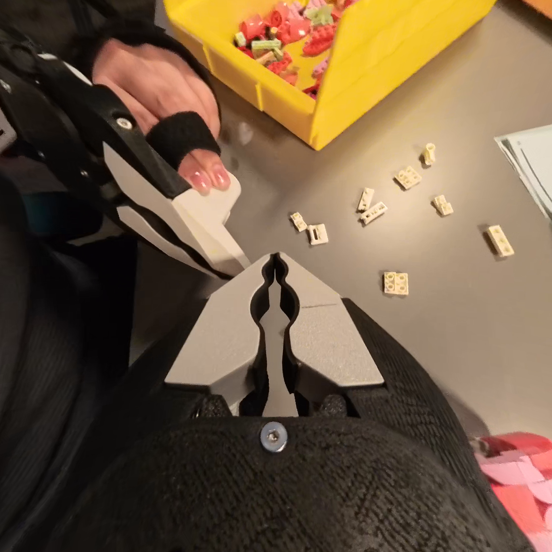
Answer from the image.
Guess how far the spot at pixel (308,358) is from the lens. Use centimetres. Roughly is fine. About 7cm from the camera.
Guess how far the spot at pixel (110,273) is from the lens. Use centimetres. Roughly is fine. About 30cm from the camera.
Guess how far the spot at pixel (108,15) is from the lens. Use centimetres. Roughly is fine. About 111cm from the camera.
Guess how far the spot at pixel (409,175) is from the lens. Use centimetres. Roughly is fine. About 20cm from the camera.
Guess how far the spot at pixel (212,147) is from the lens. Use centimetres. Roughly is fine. About 13cm from the camera.
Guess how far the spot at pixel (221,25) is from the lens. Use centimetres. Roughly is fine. About 26cm from the camera.
